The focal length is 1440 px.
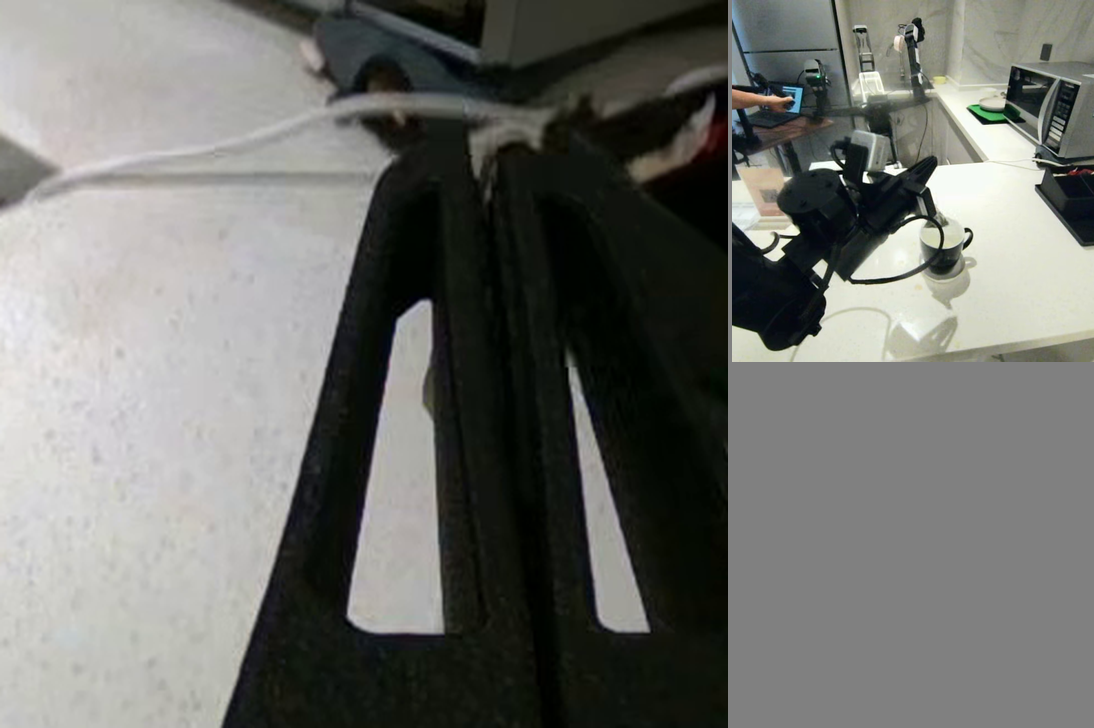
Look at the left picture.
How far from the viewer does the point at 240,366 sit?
0.576 meters

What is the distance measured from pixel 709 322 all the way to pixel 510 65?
0.289 metres

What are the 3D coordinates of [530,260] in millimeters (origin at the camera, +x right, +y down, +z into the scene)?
(12, -8, 107)

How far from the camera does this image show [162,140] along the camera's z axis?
74.6 centimetres

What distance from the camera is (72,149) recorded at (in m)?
0.727

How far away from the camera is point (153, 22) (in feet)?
2.902

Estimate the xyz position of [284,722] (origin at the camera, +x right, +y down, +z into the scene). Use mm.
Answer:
(-4, 19, 77)

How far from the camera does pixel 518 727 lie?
77mm

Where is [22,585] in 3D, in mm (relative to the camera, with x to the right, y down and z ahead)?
(-107, 69, 461)

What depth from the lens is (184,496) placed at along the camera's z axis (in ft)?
1.660

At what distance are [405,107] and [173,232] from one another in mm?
138

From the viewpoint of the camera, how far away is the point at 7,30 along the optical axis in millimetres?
856

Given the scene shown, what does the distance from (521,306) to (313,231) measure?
58.1 cm

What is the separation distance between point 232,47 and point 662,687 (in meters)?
0.814

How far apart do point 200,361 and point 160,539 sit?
10.7 cm

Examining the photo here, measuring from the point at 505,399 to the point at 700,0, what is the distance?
904 mm

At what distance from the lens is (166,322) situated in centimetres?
59.9

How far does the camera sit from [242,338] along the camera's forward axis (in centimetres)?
59.5
